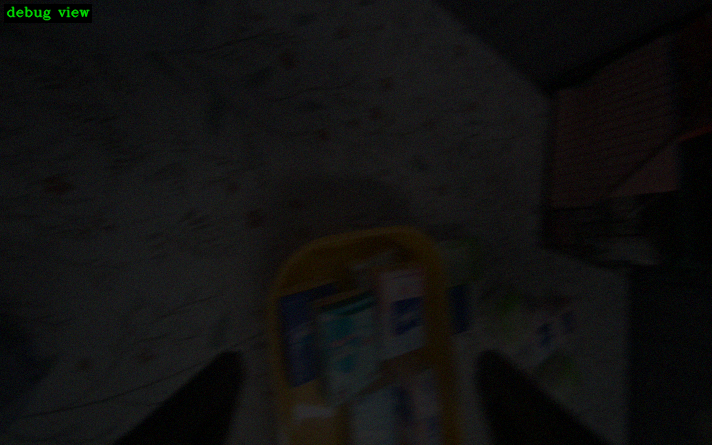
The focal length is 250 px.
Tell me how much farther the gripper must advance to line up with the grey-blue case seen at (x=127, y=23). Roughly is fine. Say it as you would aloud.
six inches
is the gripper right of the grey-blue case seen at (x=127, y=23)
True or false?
true
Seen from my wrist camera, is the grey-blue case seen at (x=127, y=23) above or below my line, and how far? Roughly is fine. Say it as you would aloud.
up five inches
